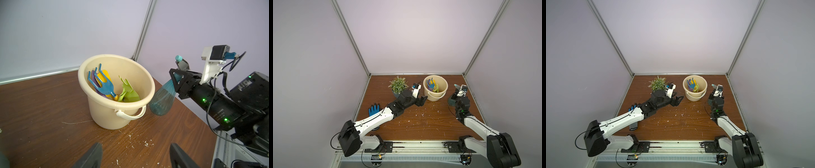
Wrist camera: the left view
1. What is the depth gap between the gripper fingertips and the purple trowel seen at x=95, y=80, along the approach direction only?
Roughly 22.1 centimetres.
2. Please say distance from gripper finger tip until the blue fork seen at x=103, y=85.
Around 25.0 centimetres, I'd say.
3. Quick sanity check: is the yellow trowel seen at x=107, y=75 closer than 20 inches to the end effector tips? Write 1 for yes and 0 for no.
1
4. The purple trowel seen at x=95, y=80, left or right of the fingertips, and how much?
12.6 centimetres to the left, more or less.
